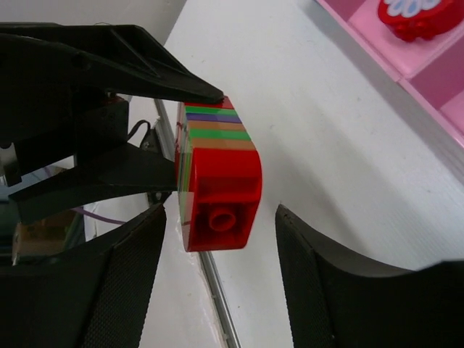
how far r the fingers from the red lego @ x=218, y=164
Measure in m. Distance is 0.03 metres.
